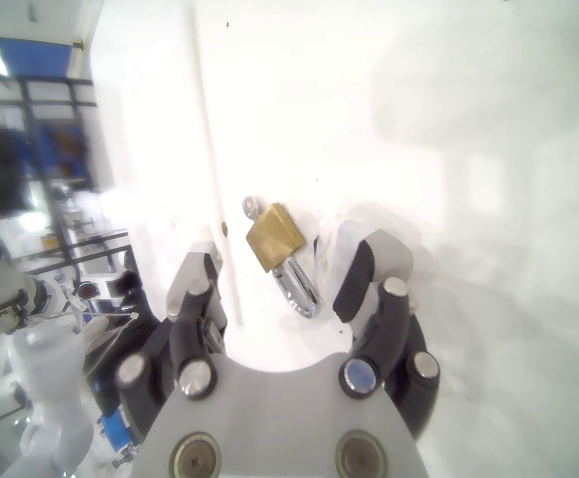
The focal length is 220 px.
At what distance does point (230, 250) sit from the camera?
20.5 cm

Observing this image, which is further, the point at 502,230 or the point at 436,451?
the point at 436,451

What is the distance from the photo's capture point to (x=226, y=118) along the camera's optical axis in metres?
0.164

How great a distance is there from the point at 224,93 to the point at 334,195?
0.115 meters

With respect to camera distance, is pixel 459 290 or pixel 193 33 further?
pixel 193 33

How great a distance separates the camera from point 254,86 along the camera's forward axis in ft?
0.451

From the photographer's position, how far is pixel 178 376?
0.060 m

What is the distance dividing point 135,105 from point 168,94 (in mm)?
106

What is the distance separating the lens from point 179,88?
19.7 cm

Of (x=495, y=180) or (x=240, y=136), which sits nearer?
(x=495, y=180)

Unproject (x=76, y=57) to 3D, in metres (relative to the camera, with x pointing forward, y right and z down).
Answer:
(2.668, -2.788, -2.305)

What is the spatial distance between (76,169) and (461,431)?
502.0 cm

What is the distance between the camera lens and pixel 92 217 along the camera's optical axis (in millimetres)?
3608

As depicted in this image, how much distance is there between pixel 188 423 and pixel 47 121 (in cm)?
518.4

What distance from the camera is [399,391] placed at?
0.208ft

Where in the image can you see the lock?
[273,235]

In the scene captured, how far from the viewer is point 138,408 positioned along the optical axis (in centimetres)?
5.9

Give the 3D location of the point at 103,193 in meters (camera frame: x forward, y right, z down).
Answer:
(3.651, -3.091, -0.598)
